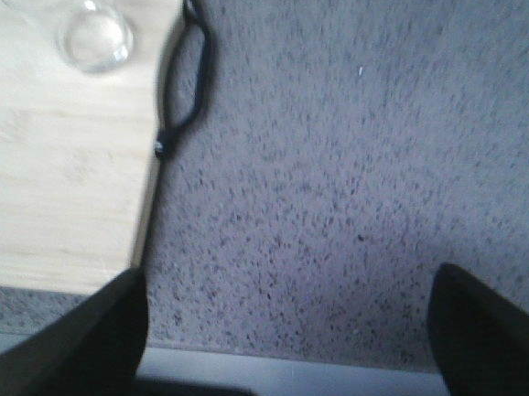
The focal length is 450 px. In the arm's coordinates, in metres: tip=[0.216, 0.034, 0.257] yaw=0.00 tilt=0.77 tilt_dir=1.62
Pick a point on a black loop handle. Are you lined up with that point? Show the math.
Black loop handle: at (187, 68)
Spot straight below the gripper: (311, 336)
Gap right in the image ≈ -0.074 m
Gap up in the image ≈ 0.170 m
Image right, in the arm's axes = (cos(yaw), sin(yaw)) = (cos(0.00), sin(0.00)) = (1.000, 0.000)
Image up, in the arm's axes = (-sin(yaw), cos(yaw)) = (0.000, 1.000)
Move = gap right × image right + gap up × image up = -0.074 × (1.000, 0.000) + 0.170 × (0.000, 1.000) = (-0.074, 0.170) m
New position = tip + move = (0.216, 0.034) + (-0.074, 0.170) = (0.142, 0.204) m
Distance to move = √((-0.074)² + 0.170²) = 0.185 m
Lined up (within 0.02 m)? 0.185 ≥ 0.02, so no
